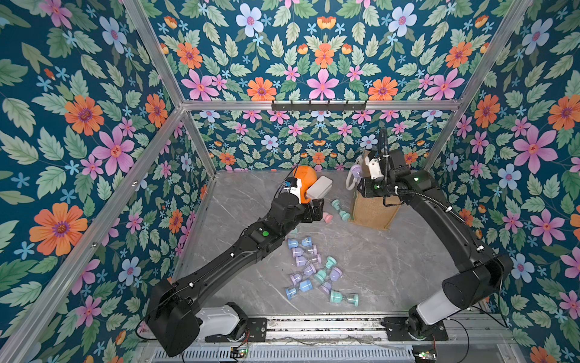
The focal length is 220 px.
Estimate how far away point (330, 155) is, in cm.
118.6
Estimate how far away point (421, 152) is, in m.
1.172
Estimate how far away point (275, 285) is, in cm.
85.4
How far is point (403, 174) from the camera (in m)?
0.583
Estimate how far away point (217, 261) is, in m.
0.479
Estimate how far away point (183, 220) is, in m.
1.011
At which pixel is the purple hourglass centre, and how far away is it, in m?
(296, 278), 0.832 m
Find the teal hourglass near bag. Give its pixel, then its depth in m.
(335, 203), 1.050 m
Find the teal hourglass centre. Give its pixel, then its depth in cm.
(331, 261), 88.3 cm
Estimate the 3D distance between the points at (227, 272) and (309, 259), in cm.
47.5
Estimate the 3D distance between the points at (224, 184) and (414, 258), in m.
0.980
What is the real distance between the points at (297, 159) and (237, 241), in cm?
75.2
